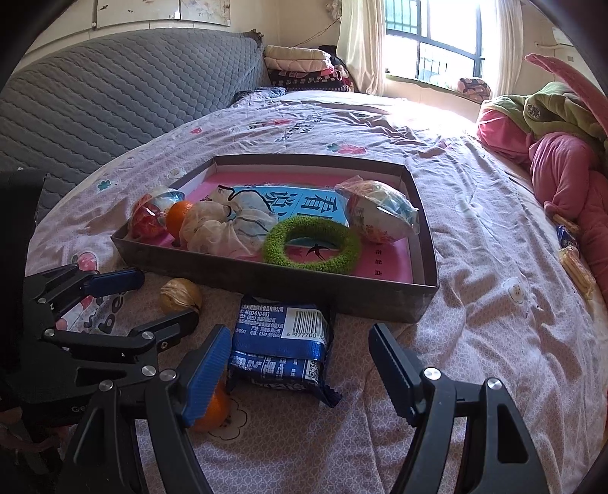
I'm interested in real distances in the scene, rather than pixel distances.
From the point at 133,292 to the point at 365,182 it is 23.2cm.
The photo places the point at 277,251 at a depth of 17.1cm.
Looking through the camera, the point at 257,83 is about 127.6cm away.
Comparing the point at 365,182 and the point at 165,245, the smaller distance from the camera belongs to the point at 365,182.
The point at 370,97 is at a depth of 116.5cm.
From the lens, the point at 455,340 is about 13.3cm away.
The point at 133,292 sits 17.5cm from the camera.
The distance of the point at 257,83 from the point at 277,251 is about 173.8cm.
